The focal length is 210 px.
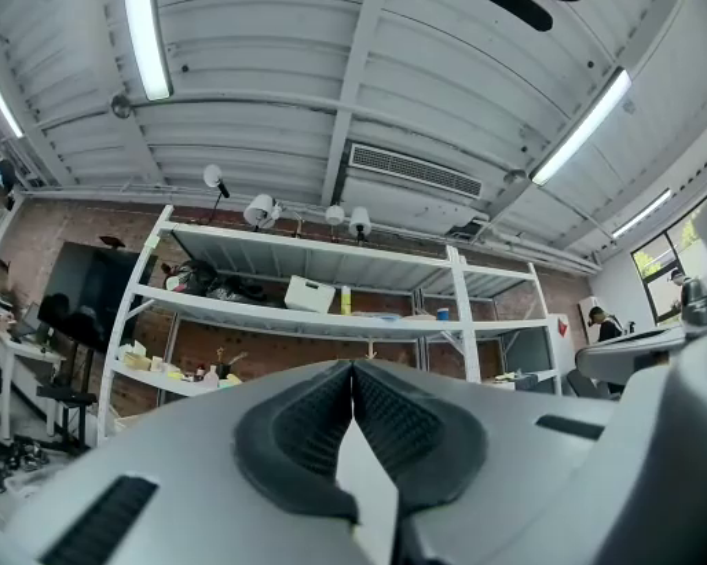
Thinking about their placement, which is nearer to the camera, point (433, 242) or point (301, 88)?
point (301, 88)

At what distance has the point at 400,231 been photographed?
78.77 inches

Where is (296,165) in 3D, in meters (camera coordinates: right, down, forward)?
(-0.540, -1.097, 1.729)

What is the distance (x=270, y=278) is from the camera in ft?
5.311

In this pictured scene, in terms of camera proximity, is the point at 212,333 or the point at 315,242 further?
the point at 212,333

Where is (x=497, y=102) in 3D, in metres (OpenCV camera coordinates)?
(1.111, -1.331, 1.043)

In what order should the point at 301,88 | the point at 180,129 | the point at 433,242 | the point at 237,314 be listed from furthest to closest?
the point at 433,242 → the point at 180,129 → the point at 301,88 → the point at 237,314

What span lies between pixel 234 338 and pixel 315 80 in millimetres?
1954

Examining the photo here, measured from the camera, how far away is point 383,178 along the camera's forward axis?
157.3 centimetres

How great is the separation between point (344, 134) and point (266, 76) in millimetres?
713

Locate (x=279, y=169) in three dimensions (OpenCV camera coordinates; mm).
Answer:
(-717, -1085, 1764)

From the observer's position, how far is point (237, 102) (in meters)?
1.113

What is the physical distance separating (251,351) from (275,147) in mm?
1704

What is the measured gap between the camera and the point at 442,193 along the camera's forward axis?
1.693 meters

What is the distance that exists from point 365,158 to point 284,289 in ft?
3.966

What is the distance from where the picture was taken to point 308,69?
3.102 ft

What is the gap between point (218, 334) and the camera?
4.549 feet

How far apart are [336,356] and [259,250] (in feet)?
3.127

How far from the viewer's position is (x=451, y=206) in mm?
1750

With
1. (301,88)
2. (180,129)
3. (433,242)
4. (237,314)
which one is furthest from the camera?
(433,242)

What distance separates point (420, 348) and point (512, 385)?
0.747 meters

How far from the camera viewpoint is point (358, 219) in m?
1.349

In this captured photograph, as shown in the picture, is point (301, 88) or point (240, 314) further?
point (301, 88)
